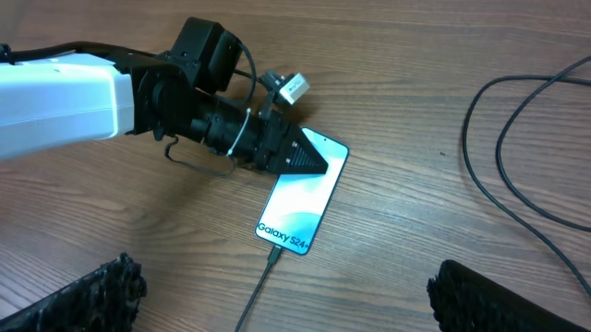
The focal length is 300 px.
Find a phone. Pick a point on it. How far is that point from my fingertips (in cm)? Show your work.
Where the fingertips would meet: at (292, 274), depth ≈ 9.5 cm
Phone: at (292, 215), depth ≈ 40.8 cm
Forward = object depth − fingertip depth = 40.8 − 9.5 = 31.3 cm
Right of the fingertips ≈ -0.1 cm
Down from the fingertips ≈ 3.4 cm
Distance = √(forward² + right² + down²) = √(31.3² + (-0.1)² + 3.4²) = 31.5 cm
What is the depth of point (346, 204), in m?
0.402
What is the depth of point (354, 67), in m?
0.453
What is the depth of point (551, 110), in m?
0.377
